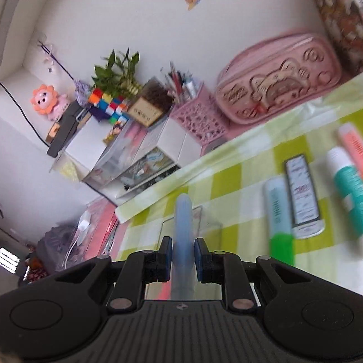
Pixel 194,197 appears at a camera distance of fourteen inches.
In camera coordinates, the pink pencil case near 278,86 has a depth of eleven inches.
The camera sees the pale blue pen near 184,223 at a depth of six inches.
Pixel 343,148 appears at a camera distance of seven inches.
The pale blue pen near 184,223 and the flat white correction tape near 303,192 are five inches apart.
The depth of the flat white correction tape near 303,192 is eight inches.
